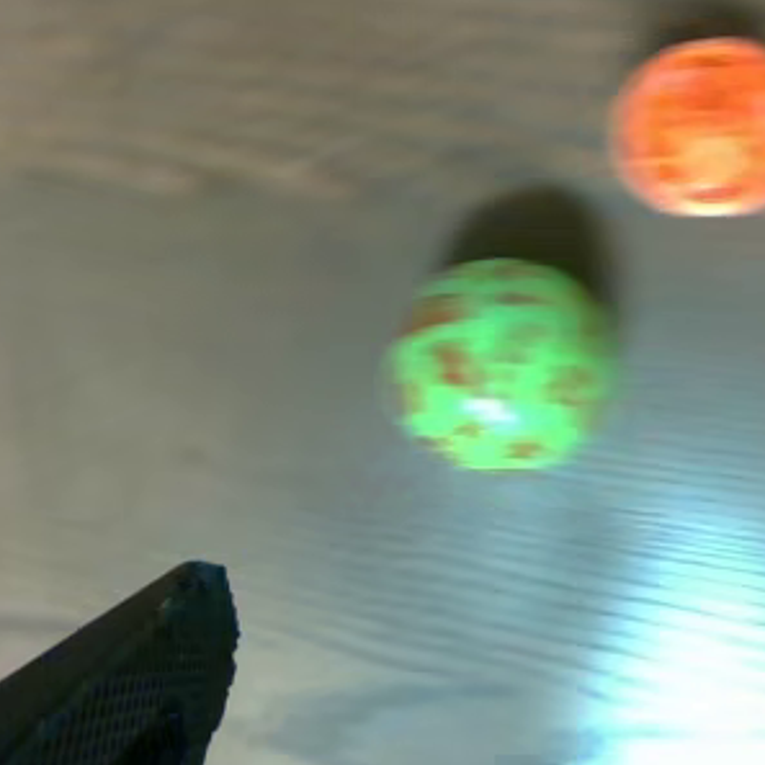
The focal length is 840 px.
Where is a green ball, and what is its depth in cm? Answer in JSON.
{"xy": [503, 359], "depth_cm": 23.0}
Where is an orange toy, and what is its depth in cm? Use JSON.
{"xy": [714, 109], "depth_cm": 24.5}
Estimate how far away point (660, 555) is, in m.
0.30
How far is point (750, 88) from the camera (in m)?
0.24
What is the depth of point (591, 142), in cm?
28.0
